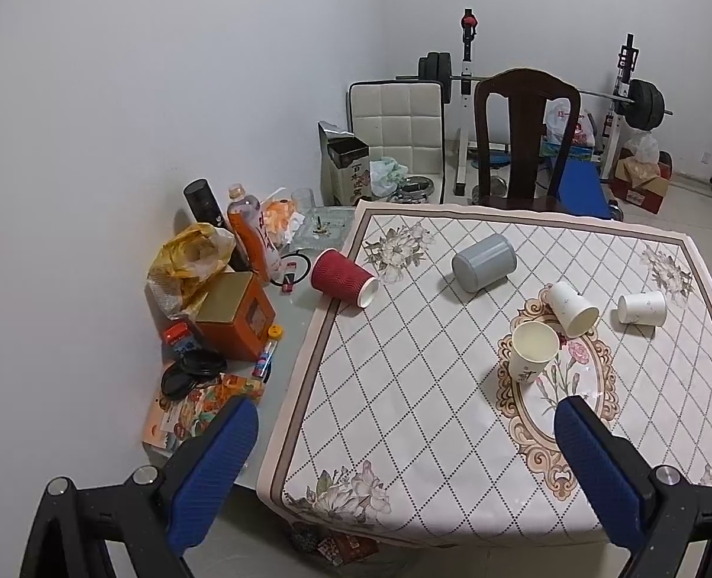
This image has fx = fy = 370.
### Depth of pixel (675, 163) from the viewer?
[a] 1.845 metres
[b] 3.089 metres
[a]

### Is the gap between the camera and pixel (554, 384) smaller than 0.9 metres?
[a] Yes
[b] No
[a]

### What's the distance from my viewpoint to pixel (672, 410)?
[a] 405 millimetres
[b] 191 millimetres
[a]

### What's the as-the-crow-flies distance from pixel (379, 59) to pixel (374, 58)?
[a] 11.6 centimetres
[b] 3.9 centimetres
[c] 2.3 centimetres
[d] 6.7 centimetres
[a]

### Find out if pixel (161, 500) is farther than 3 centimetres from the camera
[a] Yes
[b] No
[a]

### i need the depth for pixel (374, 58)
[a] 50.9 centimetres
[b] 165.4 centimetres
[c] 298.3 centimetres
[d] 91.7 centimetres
[b]

